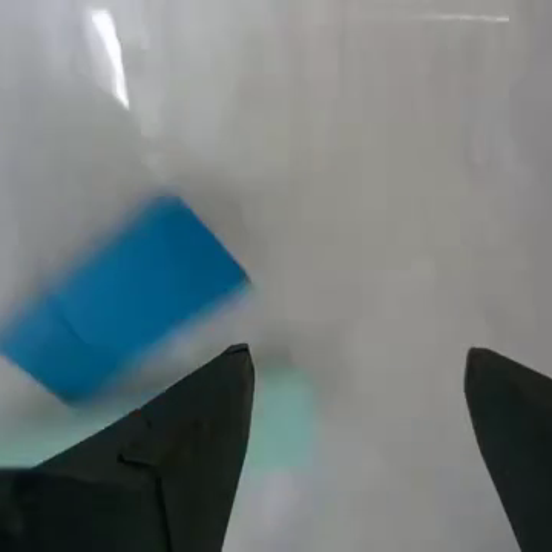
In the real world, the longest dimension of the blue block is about 6.2 cm.
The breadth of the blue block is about 3.0 cm.
